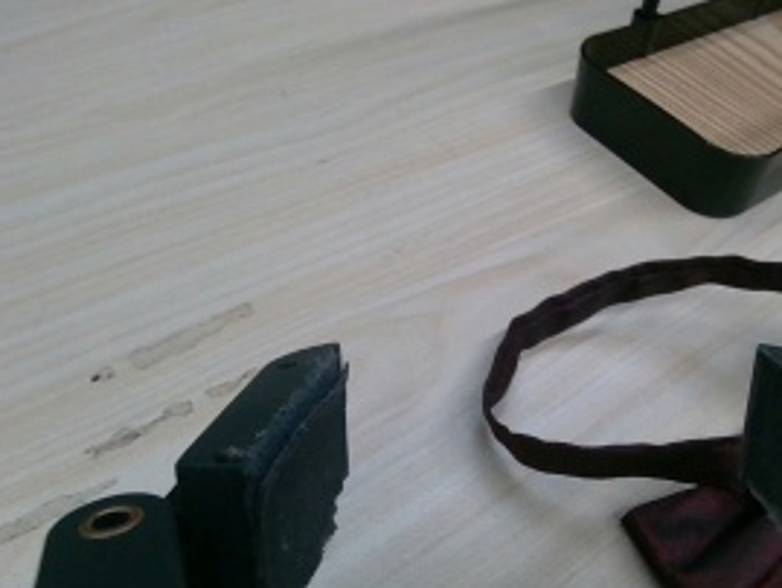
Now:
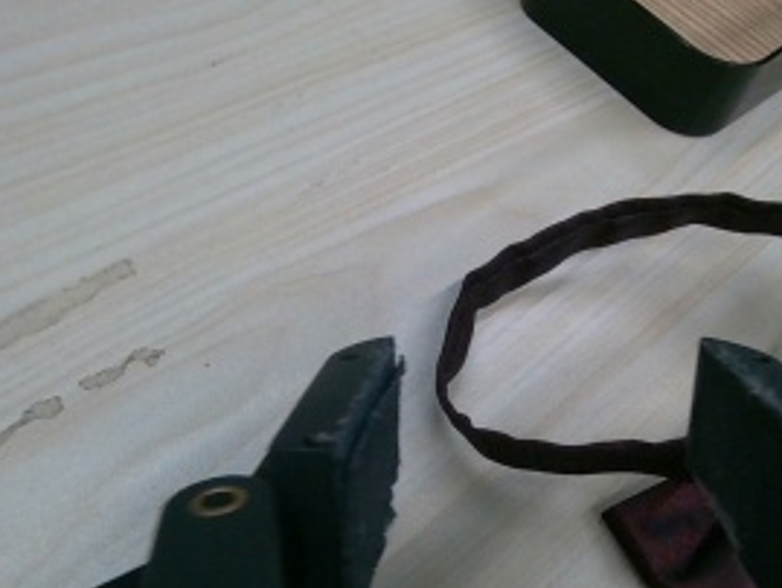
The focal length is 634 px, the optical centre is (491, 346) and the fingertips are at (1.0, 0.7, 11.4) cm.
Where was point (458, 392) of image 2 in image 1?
[502, 414]
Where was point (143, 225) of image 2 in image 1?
[261, 278]
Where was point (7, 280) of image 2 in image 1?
[160, 315]
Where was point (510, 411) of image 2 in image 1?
[546, 430]
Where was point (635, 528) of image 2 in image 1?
[646, 527]
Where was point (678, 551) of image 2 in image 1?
[686, 548]
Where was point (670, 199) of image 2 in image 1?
[684, 260]
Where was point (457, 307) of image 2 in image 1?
[503, 344]
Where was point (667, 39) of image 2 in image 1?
[692, 138]
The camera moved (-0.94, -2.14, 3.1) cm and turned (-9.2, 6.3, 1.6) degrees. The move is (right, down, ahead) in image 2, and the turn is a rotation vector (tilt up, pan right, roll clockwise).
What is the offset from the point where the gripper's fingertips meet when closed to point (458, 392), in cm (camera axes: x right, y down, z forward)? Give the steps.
Match in image 1: (502, 414)
Lens distortion: small
Without the rotation = (502, 414) rotated by (9.2, -6.3, -1.6) degrees = (433, 313)
Parallax in y = 313 − 392 = -79 px
Pixels from centre = 313 − 346 = -33 px
Depth = (focal length × move down − pixels from centre × move ahead) ÷ parallax = (634 × (-2.14) − (-33) × 3.1) ÷ (-79) = (-1356.76 − (-102.3)) ÷ (-79) = -1254.46 ÷ (-79) = 15.9 cm
Right of the camera = (x − centre x) × depth ÷ focal length = (458 − 491) × 15.9 ÷ 634 = -0.8 cm
Down from the camera = (y − centre y) × depth ÷ focal length = (392 − 346) × 15.9 ÷ 634 = 1.2 cm
Offset = (right, down, depth) − fingertips = (-0.8, 1.2, 15.9) − (1.0, 0.7, 11.4) = (-1.8, 0.5, 4.5) cm
Would closing now pinch that exact spot? no
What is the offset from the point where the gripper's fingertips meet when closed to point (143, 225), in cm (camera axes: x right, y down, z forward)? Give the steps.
Match in image 1: (261, 278)
Lens distortion: small
Without the rotation = (261, 278) rotated by (9.2, -6.3, -1.6) degrees = (166, 174)
Parallax in y = 174 − 225 = -51 px
Pixels from centre = 174 − 346 = -172 px
Depth = (focal length × move down − pixels from centre × move ahead) ÷ parallax = (634 × (-2.14) − (-172) × 3.1) ÷ (-51) = (-1356.76 − (-533.2)) ÷ (-51) = -823.56 ÷ (-51) = 16.1 cm
Right of the camera = (x − centre x) × depth ÷ focal length = (143 − 491) × 16.1 ÷ 634 = -8.8 cm
Down from the camera = (y − centre y) × depth ÷ focal length = (225 − 346) × 16.1 ÷ 634 = -3.1 cm
Offset = (right, down, depth) − fingertips = (-8.8, -3.1, 16.1) − (1.0, 0.7, 11.4) = (-9.8, -3.8, 4.7) cm
Would closing now pinch that exact spot? no
